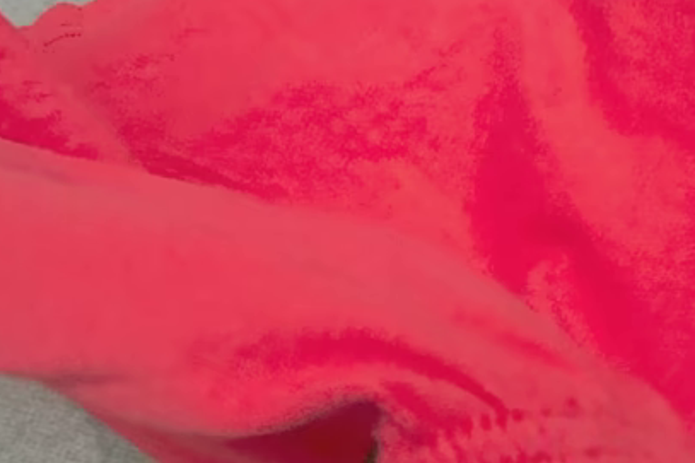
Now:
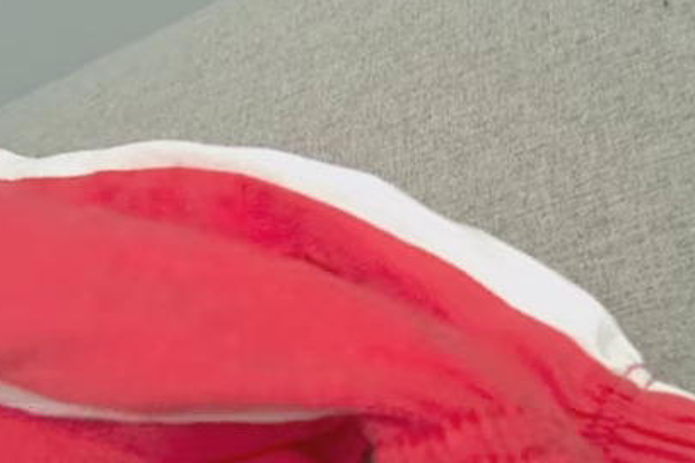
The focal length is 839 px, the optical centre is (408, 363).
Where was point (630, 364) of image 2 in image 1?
out of view
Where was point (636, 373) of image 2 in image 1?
out of view
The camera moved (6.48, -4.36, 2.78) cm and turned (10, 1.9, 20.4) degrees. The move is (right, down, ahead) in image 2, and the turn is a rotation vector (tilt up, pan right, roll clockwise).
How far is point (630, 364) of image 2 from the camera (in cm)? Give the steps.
Match in image 1: out of view, so can't triangulate
Depth ≈ 14.4 cm
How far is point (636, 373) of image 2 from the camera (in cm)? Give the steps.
Match in image 1: out of view, so can't triangulate
Depth ≈ 14.3 cm
